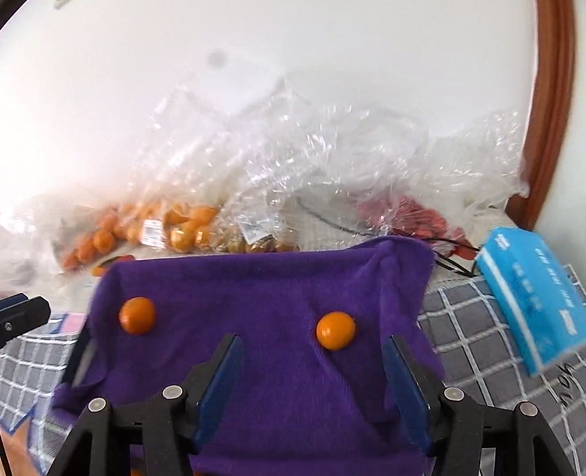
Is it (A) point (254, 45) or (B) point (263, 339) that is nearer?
(B) point (263, 339)

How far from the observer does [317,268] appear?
0.28 m

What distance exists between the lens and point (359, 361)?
208 mm

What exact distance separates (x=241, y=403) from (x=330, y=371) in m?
0.08

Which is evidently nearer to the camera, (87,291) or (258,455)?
(258,455)

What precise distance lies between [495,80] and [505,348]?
1.338 ft

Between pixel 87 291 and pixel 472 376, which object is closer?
pixel 472 376

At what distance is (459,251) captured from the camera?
0.990ft

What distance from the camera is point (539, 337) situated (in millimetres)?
157

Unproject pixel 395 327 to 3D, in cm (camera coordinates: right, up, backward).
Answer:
(8.4, -7.2, -20.3)

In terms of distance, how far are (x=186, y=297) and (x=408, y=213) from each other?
0.930ft

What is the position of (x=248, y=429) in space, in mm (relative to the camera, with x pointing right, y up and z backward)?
(-37, -146, -172)

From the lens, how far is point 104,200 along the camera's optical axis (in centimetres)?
43.1

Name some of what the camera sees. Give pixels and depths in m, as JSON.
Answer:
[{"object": "purple towel", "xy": [263, 358], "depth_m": 0.222}, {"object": "grey checked cloth", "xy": [507, 388], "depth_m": 0.155}, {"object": "smaller orange", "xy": [335, 330], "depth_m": 0.214}, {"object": "blue tissue pack", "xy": [534, 295], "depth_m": 0.171}, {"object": "larger orange", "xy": [137, 315], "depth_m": 0.239}]

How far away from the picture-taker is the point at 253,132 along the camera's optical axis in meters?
0.33

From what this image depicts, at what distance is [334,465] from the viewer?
0.12 metres

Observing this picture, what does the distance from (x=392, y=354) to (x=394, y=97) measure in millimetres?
375

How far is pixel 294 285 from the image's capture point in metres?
0.28
